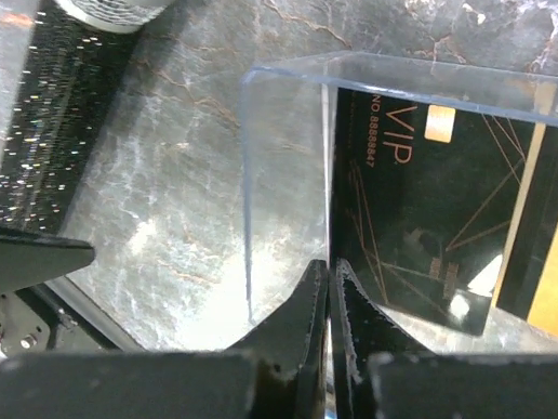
Which one is closer to the lens, the spot at [346, 122] or the spot at [0, 258], in this image? Reply in plain English.
The spot at [346, 122] sits closer.

how far is it the spot at [0, 258] to the spot at [198, 48]
Reply in plain English.
Estimated: 0.117 metres.

Report the point-to-point distance between the spot at [117, 301] and the spot at [188, 274]. Reply in plain English.
I get 0.080 metres.

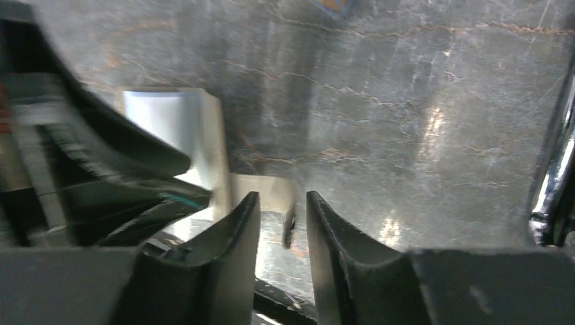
Which one is closer to the lens, the spot at [61, 64] or the spot at [241, 105], in this image? Reply in plain English.
The spot at [61, 64] sits closer.

how far is it the spot at [289, 111] to the spot at [241, 105]
Reply in plain English.
Estimated: 0.035 metres.

Report the point-to-point distance between the spot at [149, 198] and the spot at [402, 248]. Reply in plain English.
I get 0.154 metres.

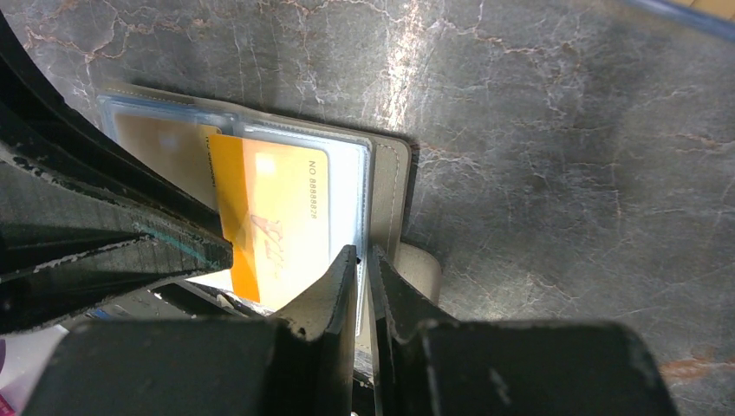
Which one is closer to the lens, the spot at [531, 29] or the spot at [126, 220], in this image? Reply in plain English.
The spot at [531, 29] sits closer.

how far is it the spot at [126, 220] to the spot at [432, 305]
Reply in plain English.
Estimated: 0.111 metres.

Report the point-to-point distance between the spot at [341, 290] and the spot at [226, 93]. Reply in plain English.
I get 0.110 metres.

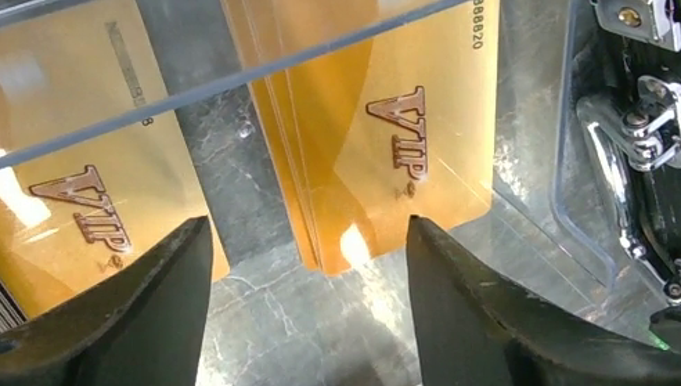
Which one is closer to the lens, the spot at [249, 237] or the spot at [8, 338], in this image? Reply in plain English.
The spot at [8, 338] sits closer.

how far is it the spot at [654, 133] to the spot at [89, 371]
Reply in plain English.
Estimated: 0.159 metres.

Report the point-to-point distance between the spot at [425, 206] and the spot at [7, 222]. Reply in plain English.
I get 0.105 metres.

